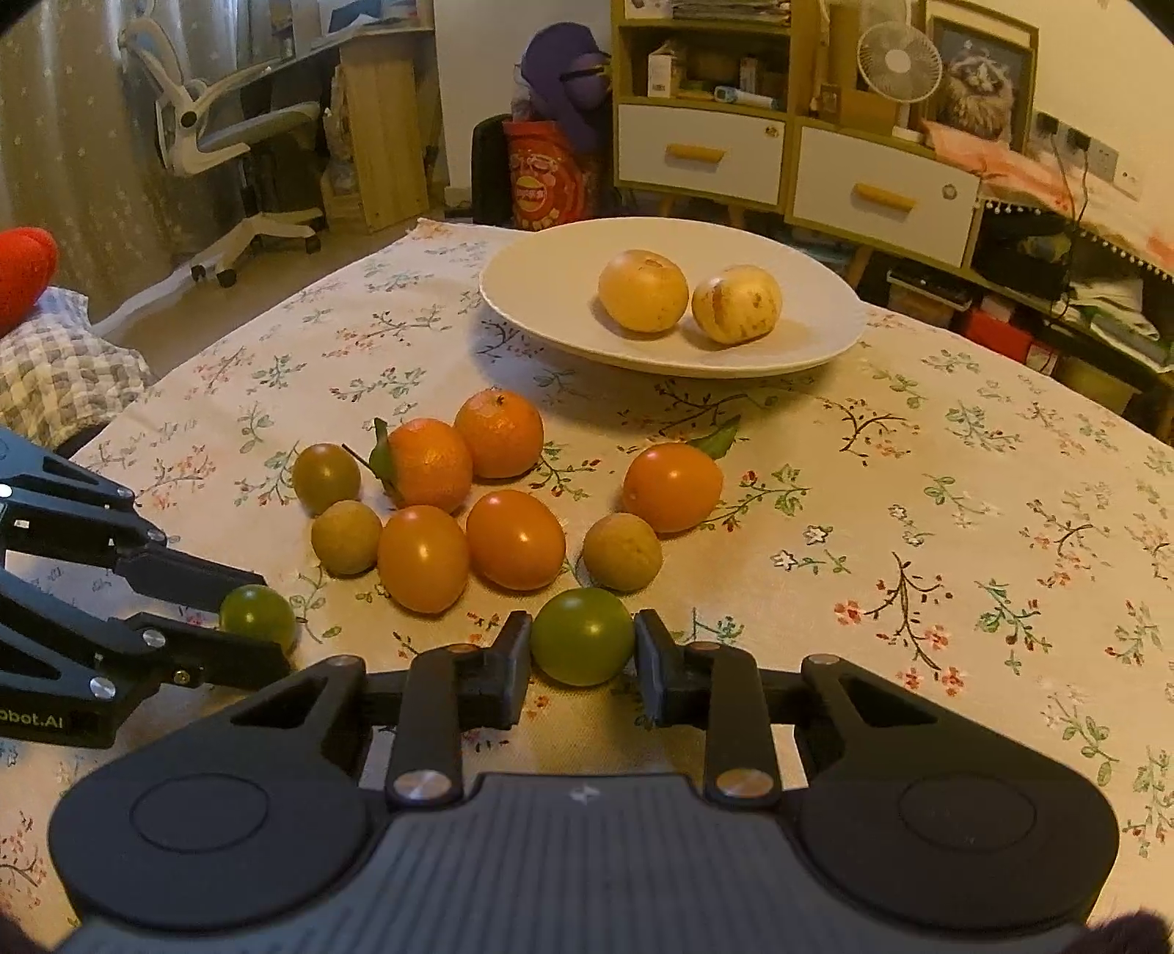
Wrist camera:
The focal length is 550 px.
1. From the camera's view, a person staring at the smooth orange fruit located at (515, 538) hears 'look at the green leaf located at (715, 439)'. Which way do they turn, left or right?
Right
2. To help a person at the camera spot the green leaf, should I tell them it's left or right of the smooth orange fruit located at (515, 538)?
Right
